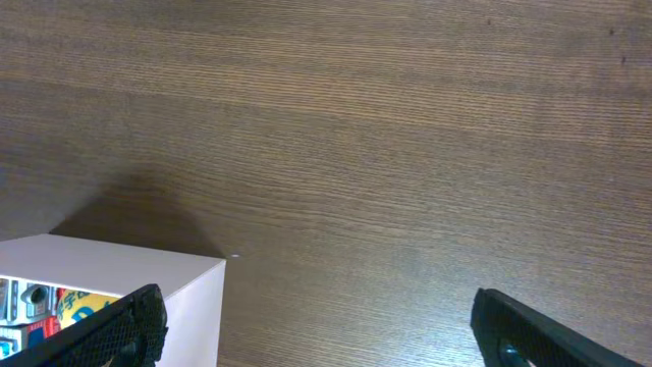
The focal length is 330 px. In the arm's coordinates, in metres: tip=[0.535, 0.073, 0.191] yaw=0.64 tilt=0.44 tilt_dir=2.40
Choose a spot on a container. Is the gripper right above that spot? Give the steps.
Container: at (113, 280)
Going straight down, the gripper lands at: (343, 222)
Gap right in the picture ≈ -0.156 m
Gap up in the picture ≈ -0.034 m
Picture right, in the arm's axes = (cos(yaw), sin(yaw)) = (cos(0.64), sin(0.64)) = (0.802, 0.597)
Picture up, in the arm's axes = (-sin(yaw), cos(yaw)) = (-0.597, 0.802)
Move = gap right × picture right + gap up × picture up = -0.156 × (0.802, 0.597) + (-0.034) × (-0.597, 0.802) = (-0.105, -0.120) m
New position = tip + move = (0.535, 0.073) + (-0.105, -0.120) = (0.430, -0.047) m
Distance to move = √((-0.105)² + (-0.120)²) = 0.159 m
Lined up (within 0.02 m)? 0.159 ≥ 0.02, so no
